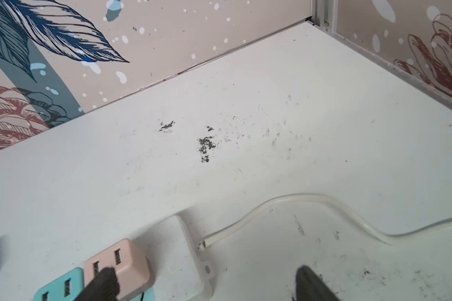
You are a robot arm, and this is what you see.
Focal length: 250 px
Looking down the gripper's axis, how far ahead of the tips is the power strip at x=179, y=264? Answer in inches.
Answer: 3.5in
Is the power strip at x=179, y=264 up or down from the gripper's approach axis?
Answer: Down
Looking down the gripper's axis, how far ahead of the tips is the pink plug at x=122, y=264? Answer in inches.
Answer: 2.6in
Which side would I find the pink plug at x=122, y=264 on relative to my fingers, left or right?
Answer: Left
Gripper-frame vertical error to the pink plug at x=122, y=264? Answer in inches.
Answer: 3.1in down
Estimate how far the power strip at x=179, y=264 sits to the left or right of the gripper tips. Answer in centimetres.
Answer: 2.2cm to the left
